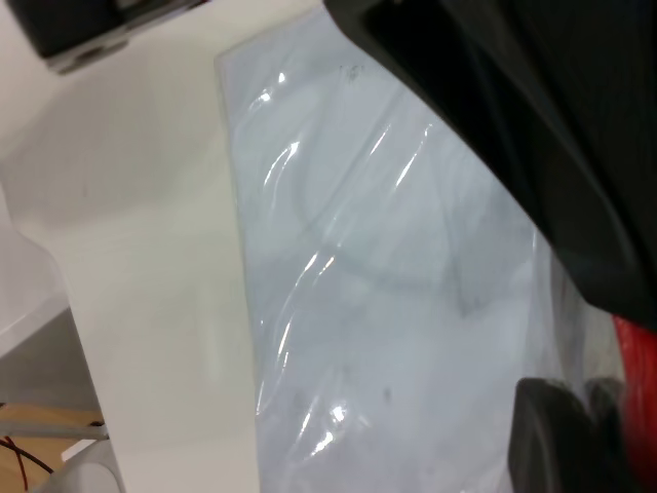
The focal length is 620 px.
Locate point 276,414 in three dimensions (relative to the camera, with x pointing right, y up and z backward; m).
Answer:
(-0.022, -0.079, -0.302)

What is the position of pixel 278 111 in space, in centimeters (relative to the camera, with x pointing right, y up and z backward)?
(-2.5, 7.9, -35.1)

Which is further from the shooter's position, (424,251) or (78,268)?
(78,268)

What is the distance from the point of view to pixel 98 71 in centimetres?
42.6

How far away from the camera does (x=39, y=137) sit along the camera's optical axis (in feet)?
1.421

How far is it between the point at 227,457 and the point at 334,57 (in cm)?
21.7

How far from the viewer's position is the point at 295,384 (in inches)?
11.90

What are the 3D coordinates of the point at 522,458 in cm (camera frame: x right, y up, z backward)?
(3.5, -3.7, -11.2)

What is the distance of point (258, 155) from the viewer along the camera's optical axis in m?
0.349

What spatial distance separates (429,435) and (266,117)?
193 millimetres

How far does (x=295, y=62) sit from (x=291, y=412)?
19.3 cm

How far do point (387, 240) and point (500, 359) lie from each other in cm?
7.6

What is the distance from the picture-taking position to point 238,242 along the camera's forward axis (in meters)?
0.339

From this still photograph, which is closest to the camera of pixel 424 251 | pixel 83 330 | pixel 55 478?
pixel 424 251

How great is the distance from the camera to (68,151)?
417mm

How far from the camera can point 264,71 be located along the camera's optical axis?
36.3cm

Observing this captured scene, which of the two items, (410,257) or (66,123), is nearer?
(410,257)

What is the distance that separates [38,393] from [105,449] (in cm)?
47.5

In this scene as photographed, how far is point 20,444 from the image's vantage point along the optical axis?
48.29 inches

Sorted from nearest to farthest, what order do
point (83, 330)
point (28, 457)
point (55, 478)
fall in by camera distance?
point (83, 330) < point (55, 478) < point (28, 457)

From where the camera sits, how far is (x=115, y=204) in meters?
0.385

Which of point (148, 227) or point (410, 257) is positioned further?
point (148, 227)

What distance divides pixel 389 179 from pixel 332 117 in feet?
0.170
